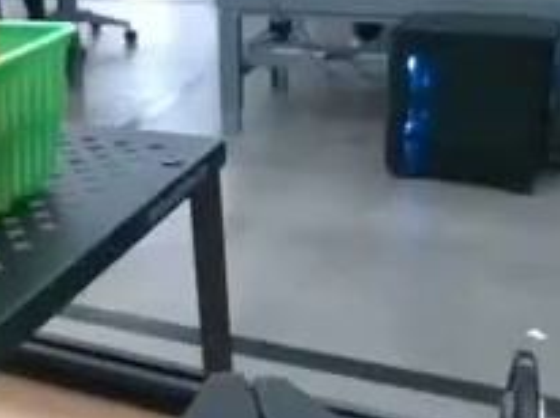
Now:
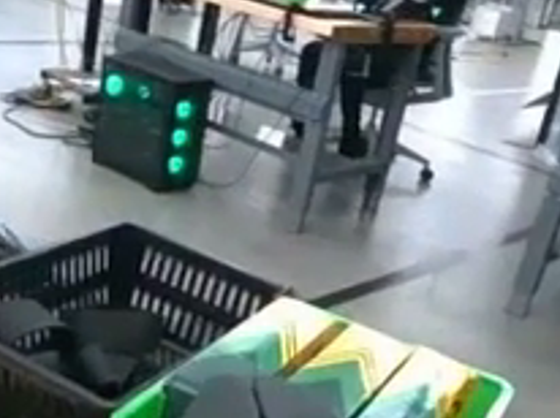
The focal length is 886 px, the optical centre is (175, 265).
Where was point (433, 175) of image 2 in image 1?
[137, 34]
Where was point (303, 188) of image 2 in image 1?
hidden
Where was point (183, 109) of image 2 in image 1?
out of view
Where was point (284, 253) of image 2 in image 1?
hidden
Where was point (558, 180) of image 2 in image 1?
out of view
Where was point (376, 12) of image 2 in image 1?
out of view
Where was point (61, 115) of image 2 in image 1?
out of view
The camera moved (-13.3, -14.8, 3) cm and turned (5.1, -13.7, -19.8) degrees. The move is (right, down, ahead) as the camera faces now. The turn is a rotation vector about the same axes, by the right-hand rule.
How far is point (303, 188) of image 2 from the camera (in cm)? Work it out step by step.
Same point in image 1: hidden, so can't triangulate
Depth ≈ 347.9 cm
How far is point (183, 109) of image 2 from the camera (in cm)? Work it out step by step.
Same point in image 1: out of view, so can't triangulate
Depth ≈ 354.5 cm
